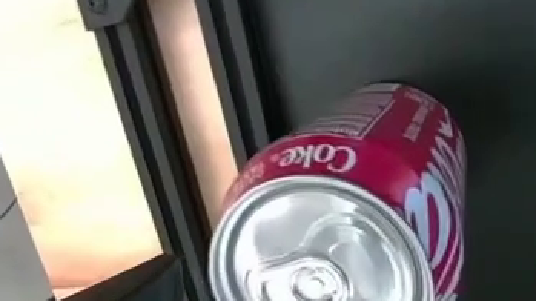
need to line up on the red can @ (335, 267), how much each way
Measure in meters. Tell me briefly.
Correction is 0.006 m to the left and 0.004 m up.
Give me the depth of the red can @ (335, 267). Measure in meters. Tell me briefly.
The camera is 0.108 m from the red can @ (335, 267).
